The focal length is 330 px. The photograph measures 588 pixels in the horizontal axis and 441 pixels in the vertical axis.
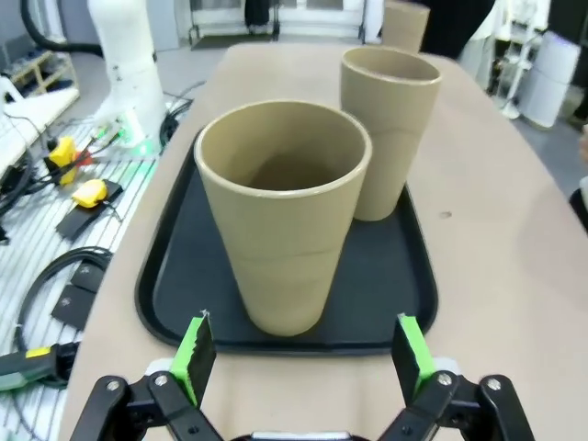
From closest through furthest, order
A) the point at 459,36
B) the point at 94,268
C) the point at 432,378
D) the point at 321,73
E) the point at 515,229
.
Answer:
the point at 432,378
the point at 515,229
the point at 94,268
the point at 321,73
the point at 459,36

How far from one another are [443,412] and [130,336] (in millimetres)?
251

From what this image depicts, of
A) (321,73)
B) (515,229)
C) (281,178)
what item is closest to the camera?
(281,178)

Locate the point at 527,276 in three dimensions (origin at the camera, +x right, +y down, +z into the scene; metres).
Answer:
(0.246, 0.051, 0.290)

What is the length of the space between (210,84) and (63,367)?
20.99 inches

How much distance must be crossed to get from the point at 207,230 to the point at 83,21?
15.437ft

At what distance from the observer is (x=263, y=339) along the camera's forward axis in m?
0.25

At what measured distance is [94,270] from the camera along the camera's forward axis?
0.44 meters

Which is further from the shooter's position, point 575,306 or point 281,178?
point 575,306

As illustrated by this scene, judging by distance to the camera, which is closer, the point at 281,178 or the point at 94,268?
the point at 281,178

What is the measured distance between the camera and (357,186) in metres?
0.15

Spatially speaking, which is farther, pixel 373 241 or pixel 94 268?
pixel 94 268

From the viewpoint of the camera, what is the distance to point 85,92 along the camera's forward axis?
260.8 centimetres

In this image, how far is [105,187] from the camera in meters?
0.55

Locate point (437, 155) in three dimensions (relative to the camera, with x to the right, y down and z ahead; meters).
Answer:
(0.197, -0.100, 0.424)

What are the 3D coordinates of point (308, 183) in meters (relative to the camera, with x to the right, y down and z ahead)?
(0.008, -0.030, 0.223)

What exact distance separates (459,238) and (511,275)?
70 millimetres

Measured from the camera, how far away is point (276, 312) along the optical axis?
0.716 ft

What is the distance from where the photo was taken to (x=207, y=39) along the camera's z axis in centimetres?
346.7

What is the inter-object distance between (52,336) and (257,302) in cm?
38.9

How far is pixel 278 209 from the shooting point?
0.14 meters

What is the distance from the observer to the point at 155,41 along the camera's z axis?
10.333 ft

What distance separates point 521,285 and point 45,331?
2.056 ft
